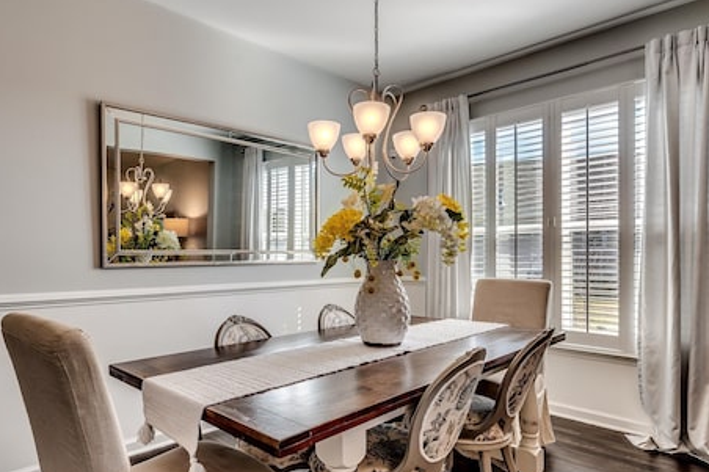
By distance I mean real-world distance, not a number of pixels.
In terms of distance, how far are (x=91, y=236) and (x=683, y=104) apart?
3425mm

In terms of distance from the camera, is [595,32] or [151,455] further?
[595,32]

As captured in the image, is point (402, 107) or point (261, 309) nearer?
point (261, 309)

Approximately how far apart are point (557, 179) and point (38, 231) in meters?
3.27

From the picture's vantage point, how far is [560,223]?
345 centimetres

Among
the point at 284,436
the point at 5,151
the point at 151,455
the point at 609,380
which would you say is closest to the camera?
the point at 284,436

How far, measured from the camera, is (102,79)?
2505 millimetres

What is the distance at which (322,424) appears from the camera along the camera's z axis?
118cm

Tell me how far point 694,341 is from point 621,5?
1997 millimetres

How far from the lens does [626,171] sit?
10.5 feet

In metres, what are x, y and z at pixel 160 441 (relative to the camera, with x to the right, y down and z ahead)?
(-1.16, 1.23, 2.68)

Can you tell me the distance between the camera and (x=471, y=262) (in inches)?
153

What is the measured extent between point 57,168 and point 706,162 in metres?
3.52

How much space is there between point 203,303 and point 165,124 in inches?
44.5

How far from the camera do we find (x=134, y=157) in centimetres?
260

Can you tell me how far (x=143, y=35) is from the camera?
269cm

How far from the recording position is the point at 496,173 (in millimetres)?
3799

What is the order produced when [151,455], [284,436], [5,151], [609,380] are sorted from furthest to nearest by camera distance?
1. [609,380]
2. [151,455]
3. [5,151]
4. [284,436]

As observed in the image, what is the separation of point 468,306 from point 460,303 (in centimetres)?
7

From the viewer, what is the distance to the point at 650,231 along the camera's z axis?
3.04 meters

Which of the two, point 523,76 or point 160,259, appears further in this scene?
point 523,76

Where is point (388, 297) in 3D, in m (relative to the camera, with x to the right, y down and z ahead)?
(0.14, 0.27, 2.07)

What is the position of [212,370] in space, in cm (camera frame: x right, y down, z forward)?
(-51, 49, 164)
